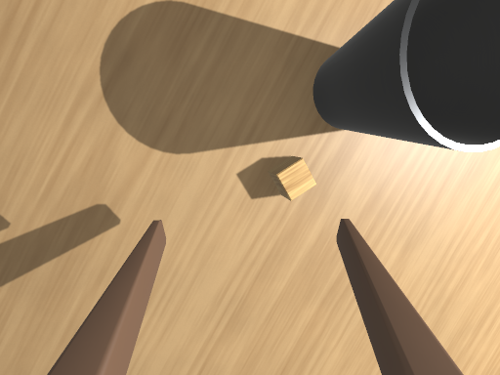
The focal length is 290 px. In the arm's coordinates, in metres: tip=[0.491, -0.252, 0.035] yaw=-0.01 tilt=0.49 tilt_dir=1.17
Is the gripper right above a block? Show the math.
Block: at (292, 178)
Going straight down, the gripper lands at: (226, 193)
Offset right in the picture ≈ 0.042 m
Offset up in the picture ≈ 0.012 m
Picture right, in the arm's axes = (cos(yaw), sin(yaw)) = (cos(-0.01), sin(-0.01)) = (1.000, -0.010)
Picture up, in the arm's axes = (-sin(yaw), cos(yaw)) = (0.010, 1.000)
Move = offset right × picture right + offset up × picture up = 0.042 × (1.000, -0.010) + 0.012 × (0.010, 1.000) = (0.042, 0.012) m
Target = tip + move = (0.491, -0.252) + (0.042, 0.012) = (0.533, -0.240) m
Distance to move = √(0.042² + 0.012²) = 0.044 m
Lined up (within 0.02 m)? 0.044 ≥ 0.02, so no
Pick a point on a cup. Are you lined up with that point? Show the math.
Cup: at (436, 70)
Going straight down, the gripper lands at: (226, 193)
Offset right in the picture ≈ 0.121 m
Offset up in the picture ≈ 0.078 m
Picture right, in the arm's axes = (cos(yaw), sin(yaw)) = (cos(-0.01), sin(-0.01)) = (1.000, -0.010)
Picture up, in the arm's axes = (-sin(yaw), cos(yaw)) = (0.010, 1.000)
Move = offset right × picture right + offset up × picture up = 0.121 × (1.000, -0.010) + 0.078 × (0.010, 1.000) = (0.122, 0.077) m
Target = tip + move = (0.491, -0.252) + (0.122, 0.077) = (0.613, -0.175) m
Distance to move = √(0.122² + 0.077²) = 0.144 m
Lined up (within 0.02 m)? 0.144 ≥ 0.02, so no
